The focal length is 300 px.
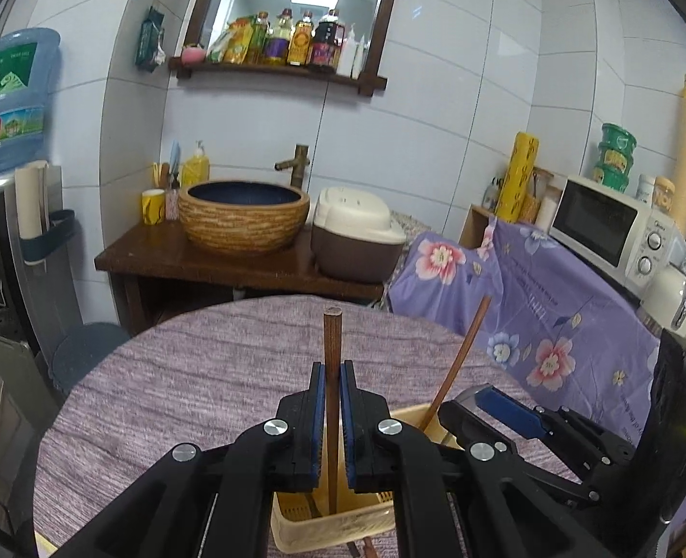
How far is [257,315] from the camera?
53.1cm

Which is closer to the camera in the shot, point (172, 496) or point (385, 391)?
point (172, 496)

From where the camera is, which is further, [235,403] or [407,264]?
[407,264]

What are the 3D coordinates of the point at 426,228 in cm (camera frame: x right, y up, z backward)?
(30.5, 18.5, -104.4)

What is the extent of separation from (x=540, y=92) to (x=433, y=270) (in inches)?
41.87

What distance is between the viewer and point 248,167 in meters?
0.994

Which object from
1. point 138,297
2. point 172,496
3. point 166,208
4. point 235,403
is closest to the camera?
point 172,496

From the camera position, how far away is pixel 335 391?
0.399ft

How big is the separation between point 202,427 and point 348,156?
988mm

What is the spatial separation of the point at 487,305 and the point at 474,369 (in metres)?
0.341

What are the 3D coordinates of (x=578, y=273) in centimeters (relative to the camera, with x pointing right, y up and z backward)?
(66.2, 2.6, -63.9)

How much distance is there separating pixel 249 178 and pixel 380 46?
0.695 meters

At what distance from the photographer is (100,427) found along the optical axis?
0.242 meters

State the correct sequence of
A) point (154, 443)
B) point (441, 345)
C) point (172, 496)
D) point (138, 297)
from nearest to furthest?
point (172, 496) → point (154, 443) → point (441, 345) → point (138, 297)

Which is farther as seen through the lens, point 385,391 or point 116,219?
point 116,219

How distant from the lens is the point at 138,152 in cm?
72.7

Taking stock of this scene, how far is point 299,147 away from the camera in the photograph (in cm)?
91.5

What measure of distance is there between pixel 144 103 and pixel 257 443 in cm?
105.3

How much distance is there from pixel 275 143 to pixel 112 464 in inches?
40.63

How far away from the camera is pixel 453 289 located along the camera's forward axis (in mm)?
748

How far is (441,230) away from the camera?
4.049 feet

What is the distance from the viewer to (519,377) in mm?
722

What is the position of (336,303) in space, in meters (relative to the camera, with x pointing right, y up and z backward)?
(-0.014, -0.052, -0.623)
